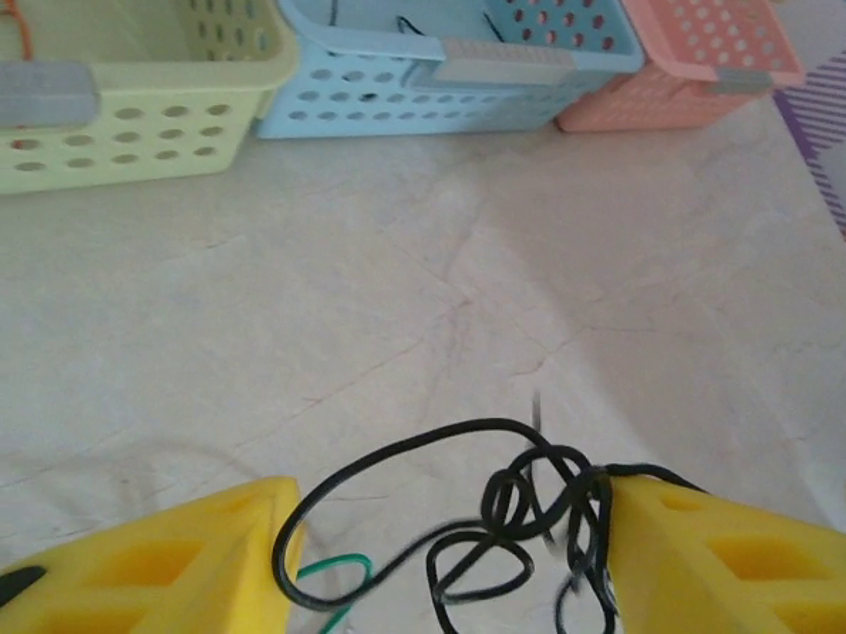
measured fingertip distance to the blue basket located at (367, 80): 0.196 metres
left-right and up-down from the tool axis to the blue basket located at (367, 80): 0.034 metres left, 0.050 metres up
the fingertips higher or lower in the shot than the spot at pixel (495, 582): higher
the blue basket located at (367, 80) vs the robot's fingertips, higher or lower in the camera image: higher
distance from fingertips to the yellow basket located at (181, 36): 0.258 metres
